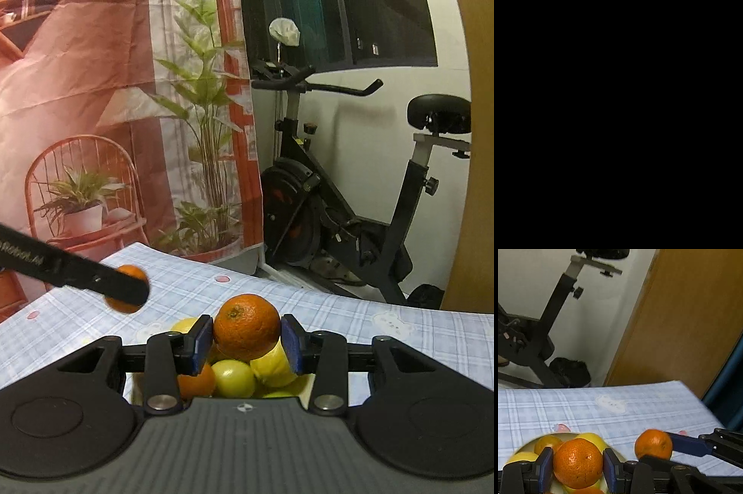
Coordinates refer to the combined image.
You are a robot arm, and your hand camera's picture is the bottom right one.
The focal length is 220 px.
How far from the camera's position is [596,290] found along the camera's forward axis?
1105 mm

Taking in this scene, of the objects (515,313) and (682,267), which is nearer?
(682,267)

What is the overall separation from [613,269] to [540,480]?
816 mm

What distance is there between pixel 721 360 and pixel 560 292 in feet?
2.047

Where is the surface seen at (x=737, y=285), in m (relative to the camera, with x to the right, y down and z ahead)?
(0.323, -0.235, 0.500)

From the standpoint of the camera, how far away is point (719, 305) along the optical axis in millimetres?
533

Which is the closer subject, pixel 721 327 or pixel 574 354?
pixel 721 327

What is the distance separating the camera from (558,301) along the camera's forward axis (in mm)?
829

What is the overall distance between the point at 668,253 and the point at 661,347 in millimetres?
252

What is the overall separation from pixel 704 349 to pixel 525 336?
2.439ft

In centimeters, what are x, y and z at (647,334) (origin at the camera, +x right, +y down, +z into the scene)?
(7.4, -9.8, 57.9)

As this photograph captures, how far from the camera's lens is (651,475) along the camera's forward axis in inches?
3.52

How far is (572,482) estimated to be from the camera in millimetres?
123

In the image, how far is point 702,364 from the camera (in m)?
0.629

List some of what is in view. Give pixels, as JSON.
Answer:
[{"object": "fruit-filled cream plate", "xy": [521, 452]}]

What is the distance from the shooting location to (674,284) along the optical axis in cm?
50.9

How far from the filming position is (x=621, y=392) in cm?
49.2

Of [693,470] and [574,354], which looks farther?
[574,354]
